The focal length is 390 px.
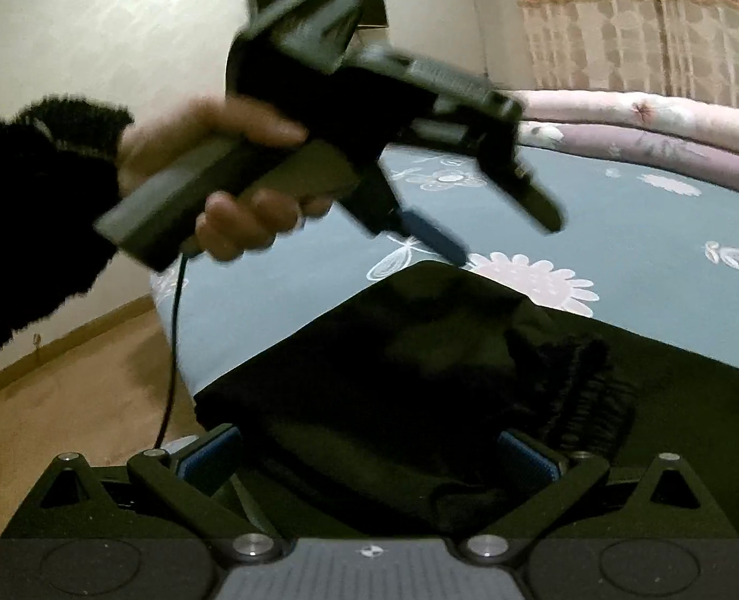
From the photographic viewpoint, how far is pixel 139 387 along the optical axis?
1.293 meters

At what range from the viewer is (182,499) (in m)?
0.066

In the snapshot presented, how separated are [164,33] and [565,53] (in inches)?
94.98

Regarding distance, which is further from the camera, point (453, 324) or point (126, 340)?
point (126, 340)

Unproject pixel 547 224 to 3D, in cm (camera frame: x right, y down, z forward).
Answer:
(9.3, -4.1, 19.1)

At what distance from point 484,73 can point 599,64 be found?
2.727 ft

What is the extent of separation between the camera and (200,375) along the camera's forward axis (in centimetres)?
28.7

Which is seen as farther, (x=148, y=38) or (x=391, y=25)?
(x=391, y=25)

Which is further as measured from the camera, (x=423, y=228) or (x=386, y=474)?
(x=423, y=228)

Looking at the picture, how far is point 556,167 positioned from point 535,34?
2266 millimetres

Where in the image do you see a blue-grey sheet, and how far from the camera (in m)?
(652, 270), 0.326 m

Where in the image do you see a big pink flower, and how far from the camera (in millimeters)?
(540, 284), 334 millimeters

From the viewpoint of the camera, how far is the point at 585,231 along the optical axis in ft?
1.427

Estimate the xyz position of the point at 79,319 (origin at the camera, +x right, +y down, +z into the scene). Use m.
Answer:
(-1.455, 0.063, 1.609)

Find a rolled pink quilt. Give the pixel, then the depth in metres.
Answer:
[652, 121], 0.791 metres

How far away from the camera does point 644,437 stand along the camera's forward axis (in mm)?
159

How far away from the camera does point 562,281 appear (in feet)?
1.086

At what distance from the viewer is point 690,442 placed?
146 millimetres

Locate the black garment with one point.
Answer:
[438, 377]

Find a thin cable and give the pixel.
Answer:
(174, 345)

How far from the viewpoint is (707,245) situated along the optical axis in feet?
1.187

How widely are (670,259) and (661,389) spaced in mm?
246

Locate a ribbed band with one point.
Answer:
[582,393]
